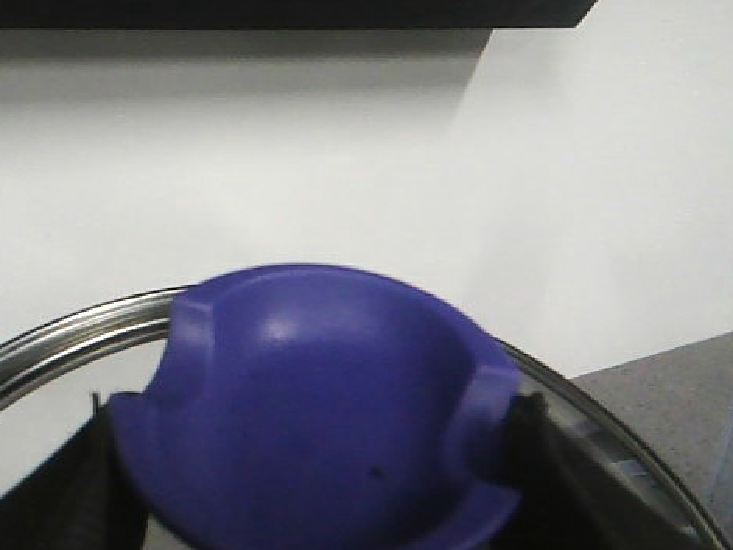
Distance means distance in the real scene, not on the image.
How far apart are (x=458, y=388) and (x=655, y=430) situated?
54.6cm

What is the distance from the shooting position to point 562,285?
61.3 centimetres

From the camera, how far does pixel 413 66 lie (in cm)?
45.1

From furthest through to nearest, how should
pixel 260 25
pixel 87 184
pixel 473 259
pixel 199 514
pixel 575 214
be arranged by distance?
pixel 575 214
pixel 473 259
pixel 87 184
pixel 260 25
pixel 199 514

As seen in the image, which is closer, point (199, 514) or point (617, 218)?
point (199, 514)

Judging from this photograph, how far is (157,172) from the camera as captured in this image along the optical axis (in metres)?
0.393

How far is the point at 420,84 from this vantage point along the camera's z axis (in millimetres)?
460

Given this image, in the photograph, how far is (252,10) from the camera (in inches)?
12.48

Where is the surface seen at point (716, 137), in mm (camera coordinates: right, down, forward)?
(280, -111, 631)

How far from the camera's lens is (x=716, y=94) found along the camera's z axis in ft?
1.994

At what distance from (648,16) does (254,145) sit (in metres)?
0.300

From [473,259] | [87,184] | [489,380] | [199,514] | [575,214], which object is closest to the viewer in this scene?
[199,514]

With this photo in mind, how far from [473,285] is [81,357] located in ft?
1.338

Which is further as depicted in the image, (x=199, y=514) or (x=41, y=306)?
(x=41, y=306)

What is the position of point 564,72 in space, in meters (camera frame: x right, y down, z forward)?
(0.132, -0.135, 0.516)

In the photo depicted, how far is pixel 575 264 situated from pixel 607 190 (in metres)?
0.061

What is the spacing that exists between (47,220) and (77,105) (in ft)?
0.196

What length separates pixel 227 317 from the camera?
0.406 feet

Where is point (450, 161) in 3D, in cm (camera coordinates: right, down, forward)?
(5.4, -7.4, 49.7)

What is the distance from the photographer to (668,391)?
0.668 meters

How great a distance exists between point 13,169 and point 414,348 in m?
0.291

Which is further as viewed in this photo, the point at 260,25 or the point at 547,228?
the point at 547,228

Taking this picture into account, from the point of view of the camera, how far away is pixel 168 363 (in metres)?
0.114
